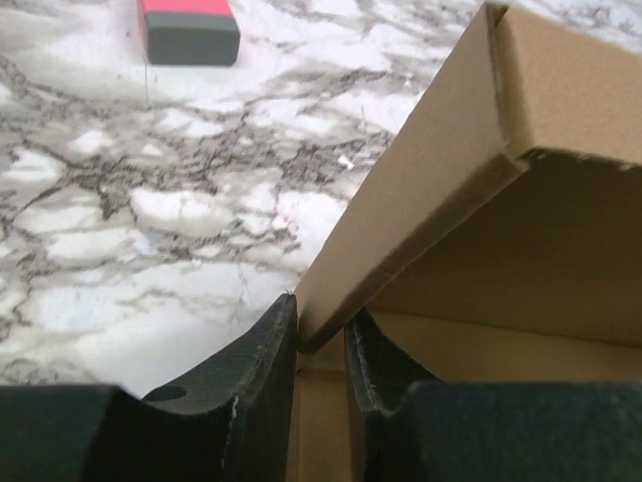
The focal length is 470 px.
The estimated depth of the spot at (464, 324) from the camera is 19 centimeters.
The estimated depth of the spot at (517, 101) from the camera is 6 centimeters.
The estimated depth of the spot at (2, 344) from the camera is 15 centimeters.
The estimated depth of the spot at (266, 243) from the camera is 19 centimeters.
